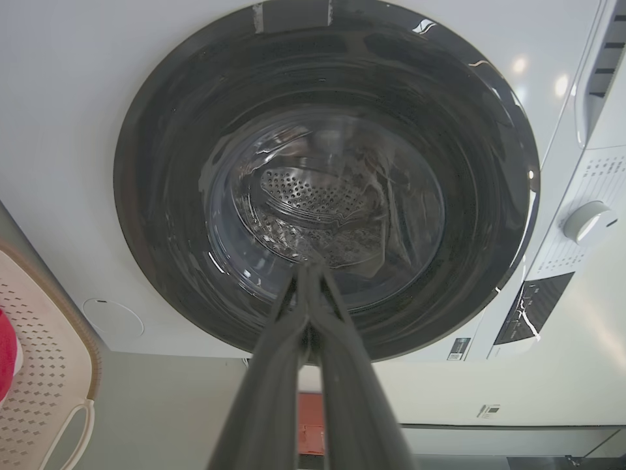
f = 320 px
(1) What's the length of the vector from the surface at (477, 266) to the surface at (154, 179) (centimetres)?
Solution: 38.7 cm.
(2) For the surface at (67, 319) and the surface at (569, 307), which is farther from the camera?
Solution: The surface at (569, 307).
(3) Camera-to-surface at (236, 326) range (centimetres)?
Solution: 47.0 cm.
